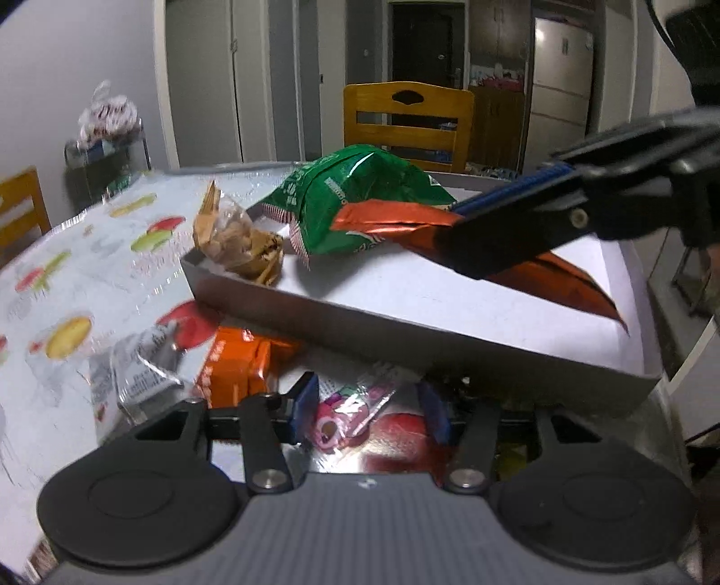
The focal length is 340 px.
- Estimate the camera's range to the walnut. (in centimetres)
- Can't see any walnut.
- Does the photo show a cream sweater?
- No.
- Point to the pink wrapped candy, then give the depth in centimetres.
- (346, 411), 15.7 cm
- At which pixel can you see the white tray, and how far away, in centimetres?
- (404, 325), 15.3 cm
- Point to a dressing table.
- Not visible.
